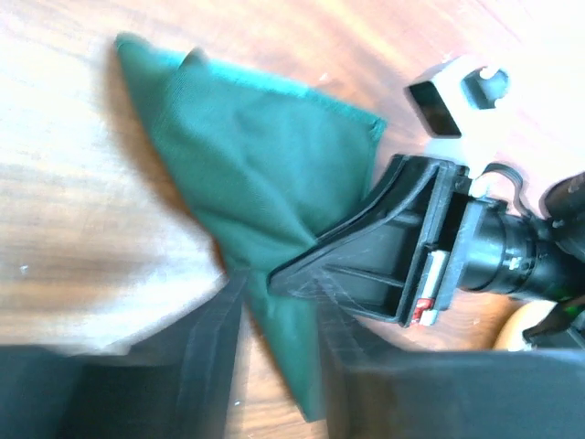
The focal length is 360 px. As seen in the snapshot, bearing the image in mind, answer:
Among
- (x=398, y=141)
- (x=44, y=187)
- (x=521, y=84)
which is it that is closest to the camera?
(x=44, y=187)

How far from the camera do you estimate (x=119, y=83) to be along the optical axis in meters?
0.170

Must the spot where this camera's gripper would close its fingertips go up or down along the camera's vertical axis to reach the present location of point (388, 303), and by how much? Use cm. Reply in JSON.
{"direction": "down", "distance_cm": 2.5}

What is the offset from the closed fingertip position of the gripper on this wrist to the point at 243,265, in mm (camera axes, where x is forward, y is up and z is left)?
(59, -1, 24)

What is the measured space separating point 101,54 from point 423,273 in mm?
200

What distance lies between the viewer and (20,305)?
15.8 cm

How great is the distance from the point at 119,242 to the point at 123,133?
54mm

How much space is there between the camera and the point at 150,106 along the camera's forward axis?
0.163 meters

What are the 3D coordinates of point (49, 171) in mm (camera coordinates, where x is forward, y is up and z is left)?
(158, 23, 112)

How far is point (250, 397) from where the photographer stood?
0.786 ft

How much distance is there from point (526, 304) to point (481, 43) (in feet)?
1.180

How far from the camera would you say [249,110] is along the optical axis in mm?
208

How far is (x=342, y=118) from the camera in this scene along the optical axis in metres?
0.253

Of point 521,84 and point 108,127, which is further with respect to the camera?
point 521,84

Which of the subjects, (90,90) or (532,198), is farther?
(532,198)

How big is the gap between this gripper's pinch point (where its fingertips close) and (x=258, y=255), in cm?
5.9

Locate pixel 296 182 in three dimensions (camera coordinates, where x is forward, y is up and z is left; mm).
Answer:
(231, 26, 1)

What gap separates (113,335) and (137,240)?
5.1 centimetres

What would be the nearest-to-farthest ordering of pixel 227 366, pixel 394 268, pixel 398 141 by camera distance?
pixel 227 366, pixel 394 268, pixel 398 141

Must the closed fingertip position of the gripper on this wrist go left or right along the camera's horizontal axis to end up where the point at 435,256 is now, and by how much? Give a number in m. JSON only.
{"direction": "right", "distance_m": 0.086}

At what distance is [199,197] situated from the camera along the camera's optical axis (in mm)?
182

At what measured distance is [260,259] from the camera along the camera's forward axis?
0.676 ft

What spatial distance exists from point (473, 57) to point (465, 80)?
19.0 cm

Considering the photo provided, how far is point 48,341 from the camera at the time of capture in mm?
166

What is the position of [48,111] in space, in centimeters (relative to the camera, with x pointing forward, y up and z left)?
(15.6, 4.9, 11.0)

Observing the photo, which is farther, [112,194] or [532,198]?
[532,198]

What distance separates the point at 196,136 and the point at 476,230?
164 mm
